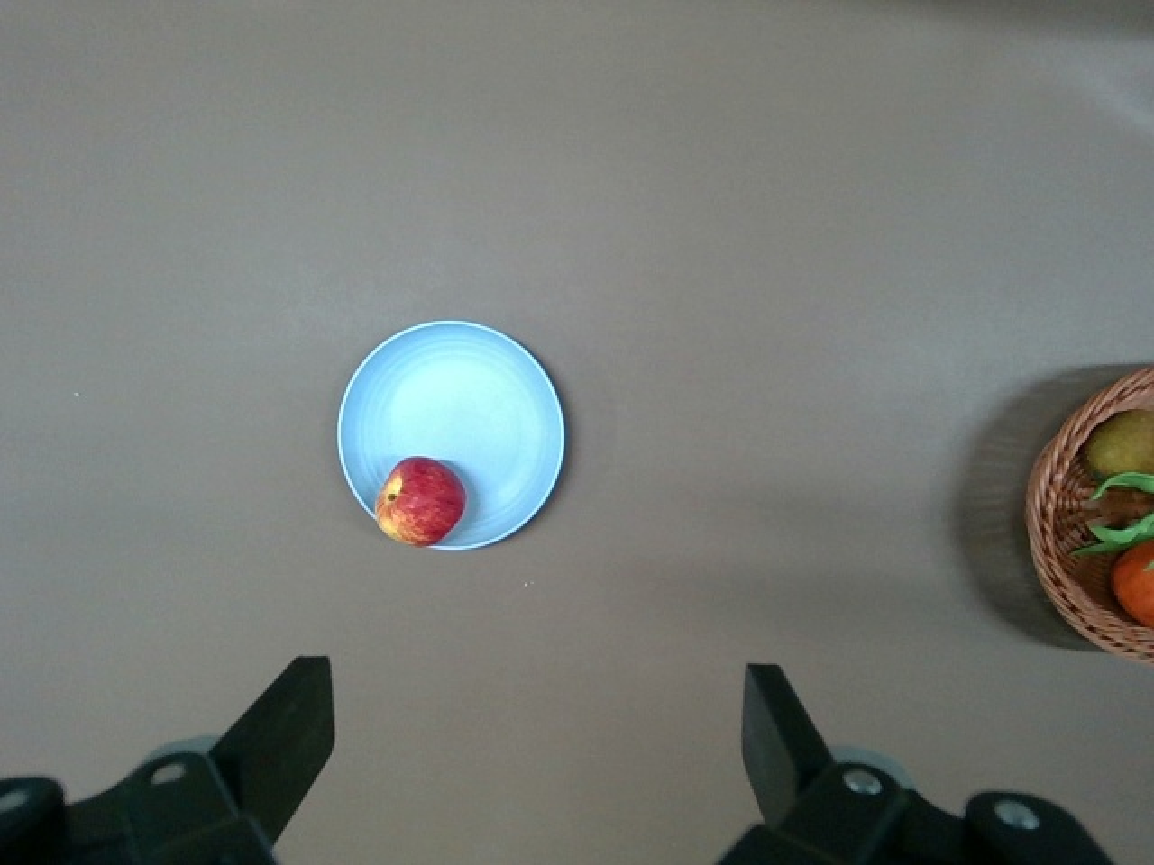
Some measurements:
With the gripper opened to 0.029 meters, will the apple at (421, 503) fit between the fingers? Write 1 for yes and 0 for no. 0
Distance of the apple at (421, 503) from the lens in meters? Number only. 0.572
